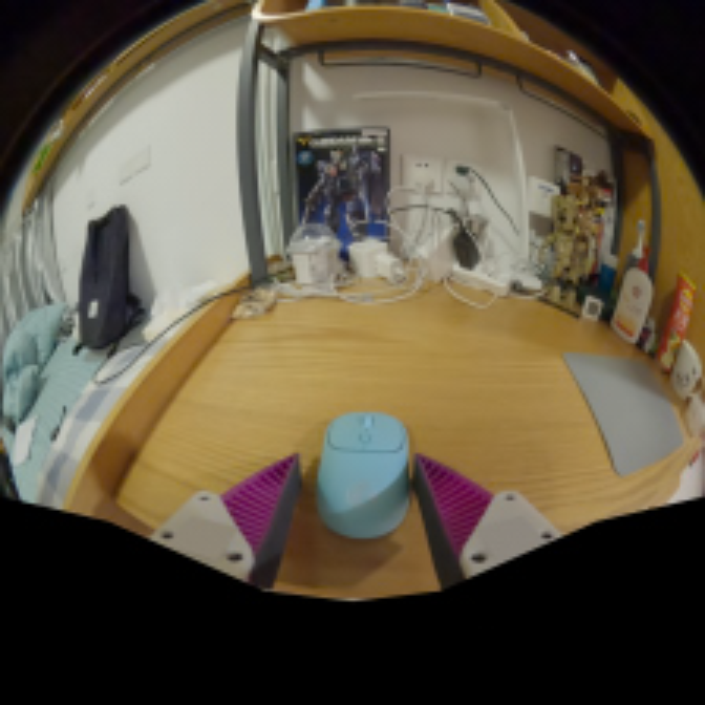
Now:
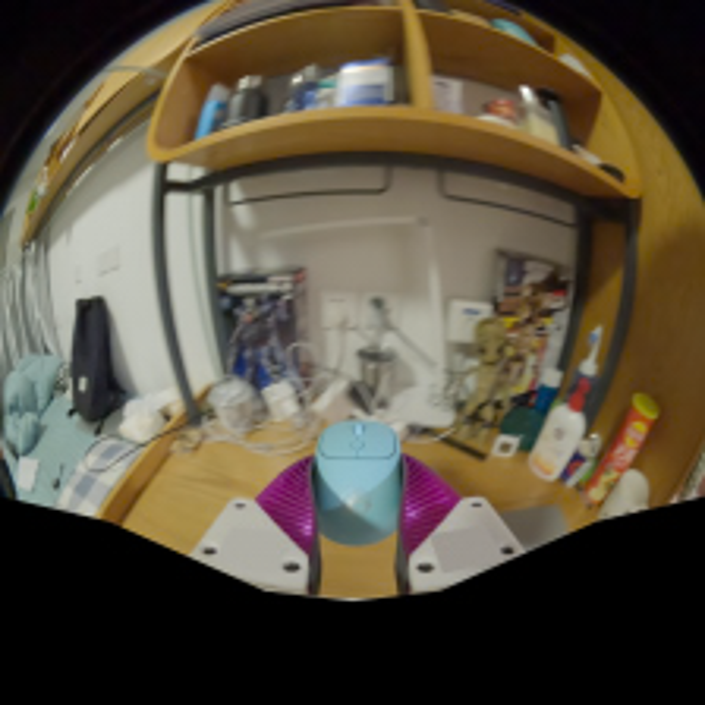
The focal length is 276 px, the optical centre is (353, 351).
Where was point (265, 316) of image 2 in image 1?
[354, 168]
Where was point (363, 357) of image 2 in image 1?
[454, 217]
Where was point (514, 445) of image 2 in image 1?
[599, 307]
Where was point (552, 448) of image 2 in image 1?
[632, 307]
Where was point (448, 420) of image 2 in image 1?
[537, 284]
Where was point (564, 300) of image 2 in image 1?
[611, 198]
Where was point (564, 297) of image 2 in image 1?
[611, 195]
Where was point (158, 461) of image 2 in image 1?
[217, 328]
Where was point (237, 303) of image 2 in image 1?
[320, 157]
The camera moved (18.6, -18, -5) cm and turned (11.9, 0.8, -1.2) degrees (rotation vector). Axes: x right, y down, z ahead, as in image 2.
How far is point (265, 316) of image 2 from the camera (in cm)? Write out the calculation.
In image 1: (354, 168)
Lens distortion: too large to triangulate
Estimated depth: about 55.9 cm
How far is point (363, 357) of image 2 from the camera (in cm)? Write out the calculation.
In image 1: (454, 217)
Lens distortion: too large to triangulate
Estimated depth: about 57.7 cm
